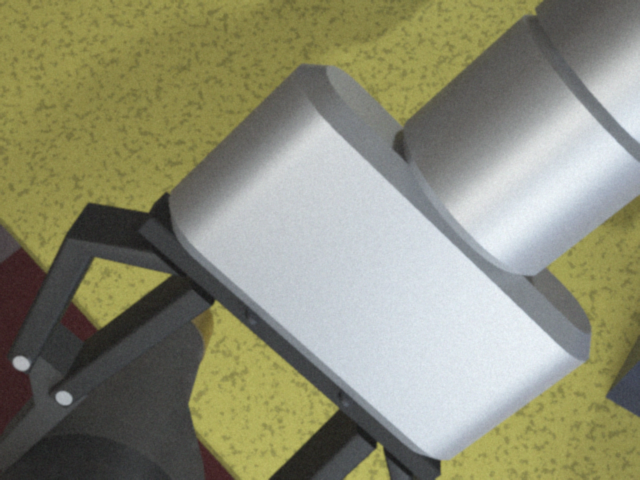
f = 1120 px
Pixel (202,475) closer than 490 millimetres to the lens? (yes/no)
yes

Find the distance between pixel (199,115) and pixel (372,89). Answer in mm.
118 millimetres

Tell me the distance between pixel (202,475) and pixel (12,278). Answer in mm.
1295 millimetres

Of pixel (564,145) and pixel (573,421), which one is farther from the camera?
pixel (573,421)

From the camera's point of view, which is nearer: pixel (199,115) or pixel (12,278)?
pixel (199,115)

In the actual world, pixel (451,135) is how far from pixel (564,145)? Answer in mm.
26 millimetres

